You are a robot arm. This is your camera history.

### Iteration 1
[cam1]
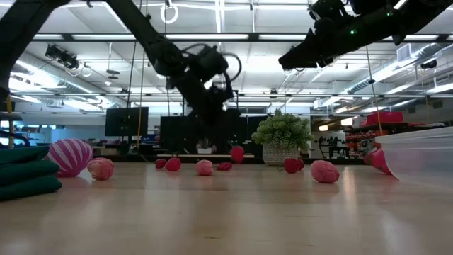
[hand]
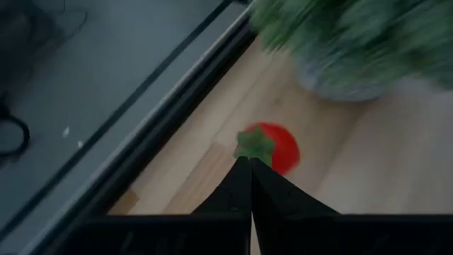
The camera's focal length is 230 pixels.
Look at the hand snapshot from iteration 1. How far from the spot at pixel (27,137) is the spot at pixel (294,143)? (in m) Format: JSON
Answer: {"result_m": 1.845}
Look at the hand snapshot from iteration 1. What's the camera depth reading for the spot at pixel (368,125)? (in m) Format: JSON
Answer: {"result_m": 0.180}

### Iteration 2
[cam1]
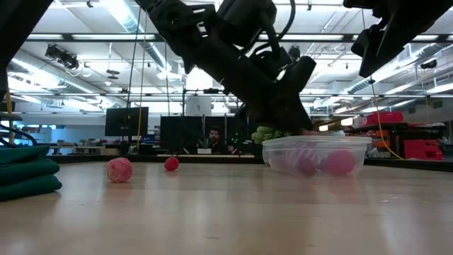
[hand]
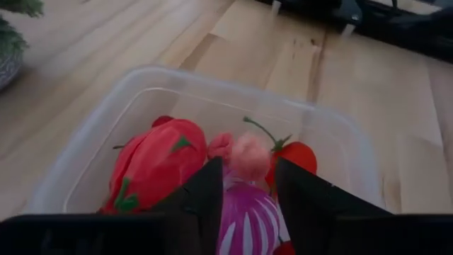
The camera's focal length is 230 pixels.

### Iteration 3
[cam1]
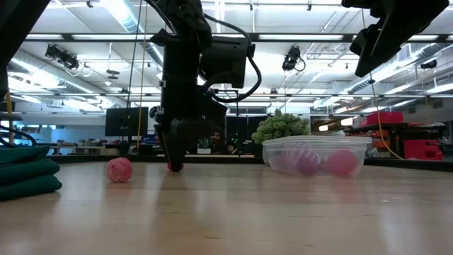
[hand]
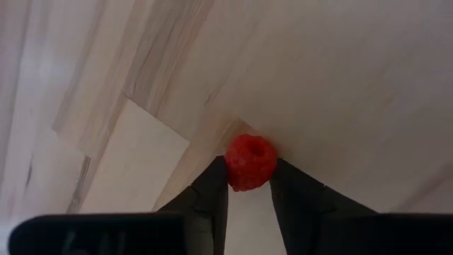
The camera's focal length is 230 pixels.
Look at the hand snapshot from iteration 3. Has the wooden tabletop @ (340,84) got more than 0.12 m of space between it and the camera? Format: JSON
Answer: {"result": false}
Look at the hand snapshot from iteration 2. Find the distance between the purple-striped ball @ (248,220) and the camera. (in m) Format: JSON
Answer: {"result_m": 0.115}
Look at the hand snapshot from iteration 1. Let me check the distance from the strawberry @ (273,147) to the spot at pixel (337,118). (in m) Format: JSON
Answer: {"result_m": 0.087}
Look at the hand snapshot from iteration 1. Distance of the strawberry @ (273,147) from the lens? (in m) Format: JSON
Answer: {"result_m": 0.133}
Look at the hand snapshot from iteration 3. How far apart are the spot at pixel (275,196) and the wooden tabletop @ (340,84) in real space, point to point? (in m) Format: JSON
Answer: {"result_m": 0.052}
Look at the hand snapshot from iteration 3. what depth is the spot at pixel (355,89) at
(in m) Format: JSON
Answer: {"result_m": 0.088}
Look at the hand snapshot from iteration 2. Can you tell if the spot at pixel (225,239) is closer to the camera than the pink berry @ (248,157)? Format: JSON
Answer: {"result": true}
